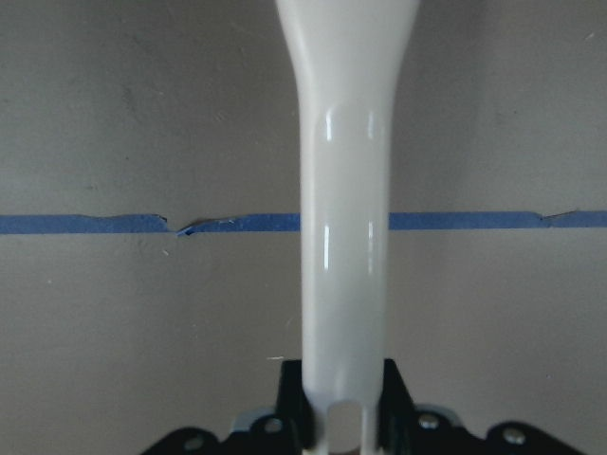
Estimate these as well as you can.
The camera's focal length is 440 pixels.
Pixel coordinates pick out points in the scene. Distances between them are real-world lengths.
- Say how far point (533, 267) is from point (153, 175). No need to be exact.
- Around 21 centimeters
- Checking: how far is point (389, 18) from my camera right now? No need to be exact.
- Around 12 centimeters
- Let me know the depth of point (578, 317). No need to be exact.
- Around 27 centimeters
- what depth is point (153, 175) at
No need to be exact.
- Around 20 centimeters
